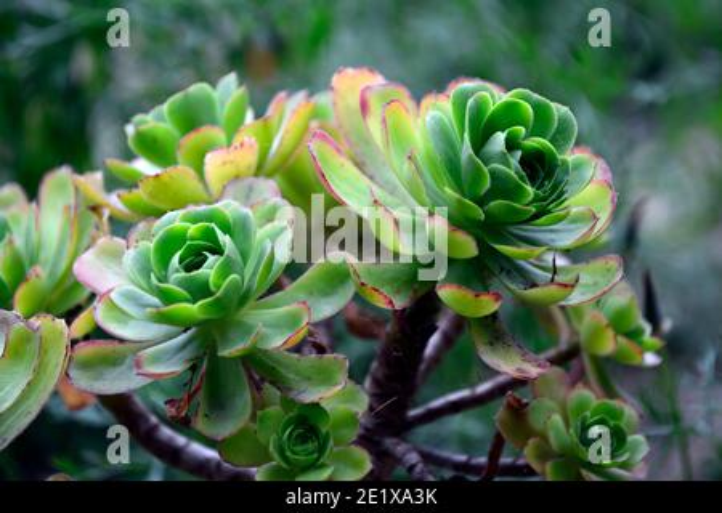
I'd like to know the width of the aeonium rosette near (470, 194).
About 13.5 centimeters across.
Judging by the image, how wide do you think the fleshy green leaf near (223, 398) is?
2.1 centimeters wide.
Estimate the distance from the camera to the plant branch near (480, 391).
It's 64.4 centimeters away.
